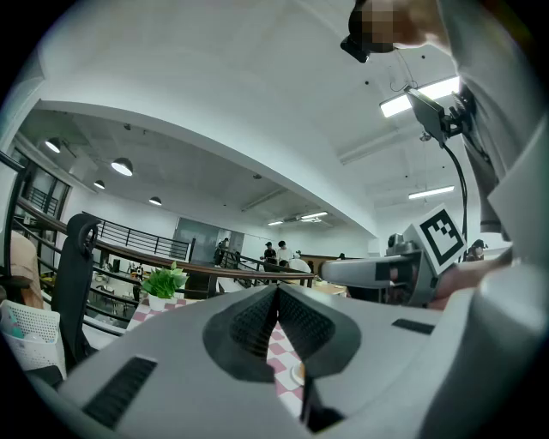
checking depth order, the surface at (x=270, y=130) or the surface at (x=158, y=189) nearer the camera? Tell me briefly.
The surface at (x=270, y=130), it seems.
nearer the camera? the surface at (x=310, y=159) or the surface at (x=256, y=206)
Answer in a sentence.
The surface at (x=310, y=159) is closest.
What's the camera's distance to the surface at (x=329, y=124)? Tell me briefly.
Depth: 2.08m.
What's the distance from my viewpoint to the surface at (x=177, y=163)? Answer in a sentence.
It's 3.60m away.
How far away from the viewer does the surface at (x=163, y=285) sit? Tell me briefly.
Close to 0.47m.
